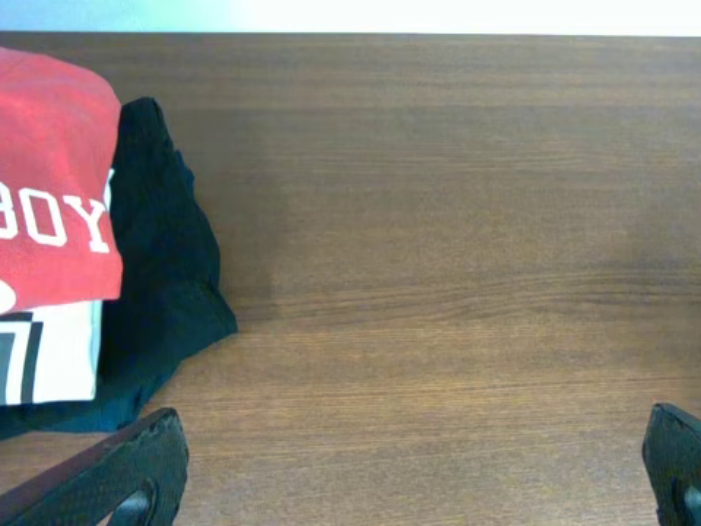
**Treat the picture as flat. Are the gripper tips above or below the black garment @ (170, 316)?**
The gripper tips appear below the black garment @ (170, 316) in the picture.

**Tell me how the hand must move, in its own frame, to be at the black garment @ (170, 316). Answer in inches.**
The hand-frame displacement from the fingertips to the black garment @ (170, 316) is 7.0 inches to the left, 4.3 inches down and 8.5 inches forward.

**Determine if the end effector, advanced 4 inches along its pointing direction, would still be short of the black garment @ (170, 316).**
Yes.

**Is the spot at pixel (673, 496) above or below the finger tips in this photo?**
In the photo, the spot at pixel (673, 496) is below the finger tips.

